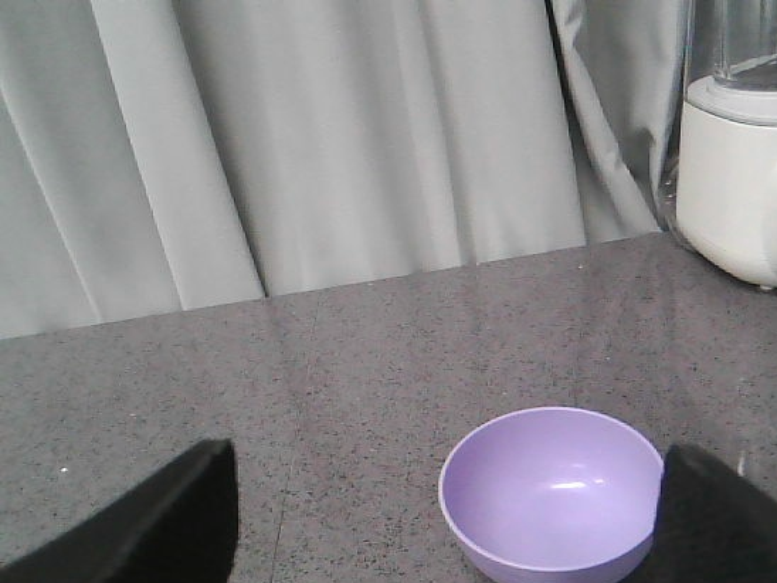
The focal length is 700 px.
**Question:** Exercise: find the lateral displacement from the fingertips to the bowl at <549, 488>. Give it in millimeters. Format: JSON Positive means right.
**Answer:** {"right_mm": 67}

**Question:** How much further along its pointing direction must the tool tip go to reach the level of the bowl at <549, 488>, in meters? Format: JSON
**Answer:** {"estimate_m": 0.289}

